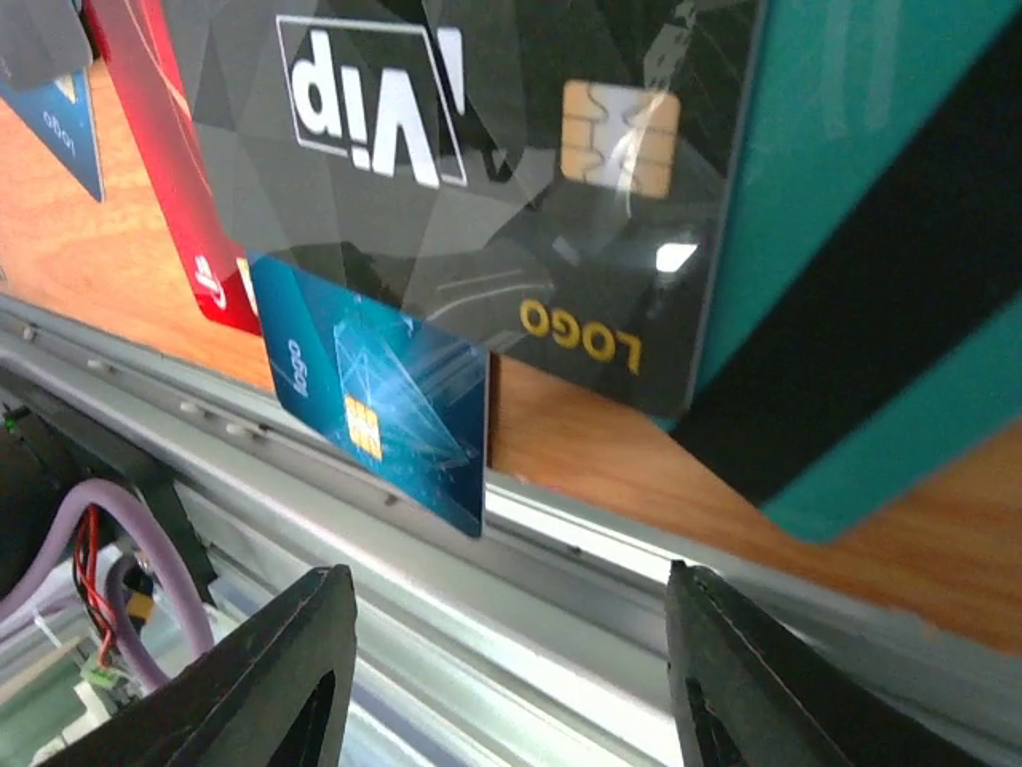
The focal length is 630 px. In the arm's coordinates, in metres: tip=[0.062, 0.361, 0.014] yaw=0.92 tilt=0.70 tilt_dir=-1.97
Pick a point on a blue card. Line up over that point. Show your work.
Blue card: pixel (395, 390)
Spot straight below the gripper: (583, 525)
Gap right in the image ≈ -0.026 m
Gap up in the image ≈ 0.027 m
Image right, in the arm's axes = (cos(yaw), sin(yaw)) = (cos(0.92), sin(0.92)) = (0.606, 0.796)
Image up, in the arm's axes = (-sin(yaw), cos(yaw)) = (-0.796, 0.606)
Move = gap right * image right + gap up * image up = -0.026 * (0.606, 0.796) + 0.027 * (-0.796, 0.606) = (-0.037, -0.004) m
Goal = tip + move = (0.062, 0.361) + (-0.037, -0.004) = (0.025, 0.357) m
Length of the move = sqrt((-0.037)^2 + (-0.004)^2) = 0.037 m
Lined up already (within 0.02 m)? 0.037 >= 0.02, so no
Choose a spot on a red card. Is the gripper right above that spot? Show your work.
Red card: pixel (130, 31)
Spot straight below the gripper: (583, 525)
Gap right in the image ≈ -0.081 m
Gap up in the image ≈ 0.072 m
Image right, in the arm's axes = (cos(yaw), sin(yaw)) = (cos(0.92), sin(0.92)) = (0.606, 0.796)
Image up, in the arm's axes = (-sin(yaw), cos(yaw)) = (-0.796, 0.606)
Move = gap right * image right + gap up * image up = -0.081 * (0.606, 0.796) + 0.072 * (-0.796, 0.606) = (-0.106, -0.021) m
Goal = tip + move = (0.062, 0.361) + (-0.106, -0.021) = (-0.044, 0.340) m
Length of the move = sqrt((-0.106)^2 + (-0.021)^2) = 0.108 m
Lined up (within 0.02 m)? 0.108 >= 0.02, so no
